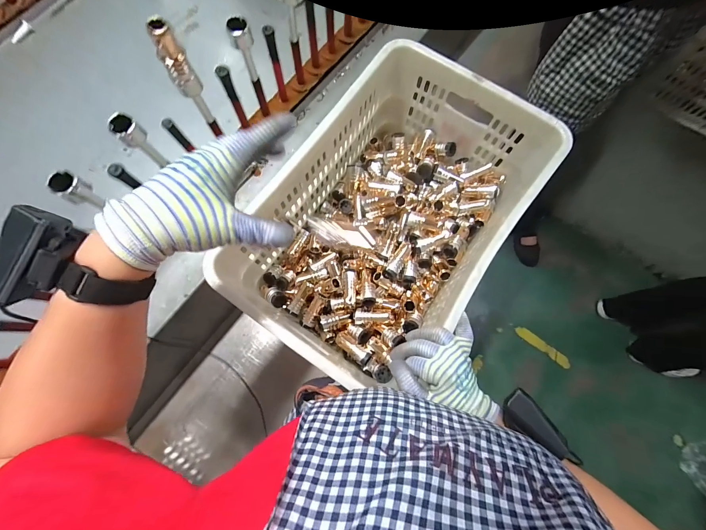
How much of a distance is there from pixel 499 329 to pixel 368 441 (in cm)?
124.4

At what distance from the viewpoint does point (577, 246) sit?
4.409 feet

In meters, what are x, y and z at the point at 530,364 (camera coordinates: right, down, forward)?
(0.762, 0.427, 1.281)

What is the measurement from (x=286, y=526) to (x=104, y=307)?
212 mm

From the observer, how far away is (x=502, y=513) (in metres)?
0.192

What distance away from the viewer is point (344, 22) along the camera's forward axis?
2.044 ft

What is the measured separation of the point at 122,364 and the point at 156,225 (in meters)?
0.137

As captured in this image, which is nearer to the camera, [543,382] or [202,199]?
[202,199]

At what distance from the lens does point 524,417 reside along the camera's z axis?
0.335 meters

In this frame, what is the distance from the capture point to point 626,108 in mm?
864

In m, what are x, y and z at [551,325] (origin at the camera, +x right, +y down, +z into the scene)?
(0.873, 0.265, 1.313)

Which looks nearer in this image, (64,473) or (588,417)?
(64,473)

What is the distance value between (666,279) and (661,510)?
878 mm

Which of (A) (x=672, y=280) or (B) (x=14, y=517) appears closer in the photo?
(B) (x=14, y=517)

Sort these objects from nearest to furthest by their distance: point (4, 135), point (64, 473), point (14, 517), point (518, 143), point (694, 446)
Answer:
point (14, 517), point (64, 473), point (518, 143), point (4, 135), point (694, 446)

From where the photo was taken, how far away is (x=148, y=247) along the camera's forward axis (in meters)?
0.233

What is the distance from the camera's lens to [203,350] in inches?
25.52

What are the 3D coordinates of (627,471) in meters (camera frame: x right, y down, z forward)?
(1.087, 0.819, 1.185)

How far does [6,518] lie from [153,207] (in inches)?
8.70

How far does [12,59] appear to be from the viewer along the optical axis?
695 mm

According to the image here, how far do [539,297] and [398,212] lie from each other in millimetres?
1078

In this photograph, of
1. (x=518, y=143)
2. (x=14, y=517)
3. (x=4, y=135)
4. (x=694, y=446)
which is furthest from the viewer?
(x=694, y=446)

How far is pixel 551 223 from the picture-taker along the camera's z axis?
1.339 meters
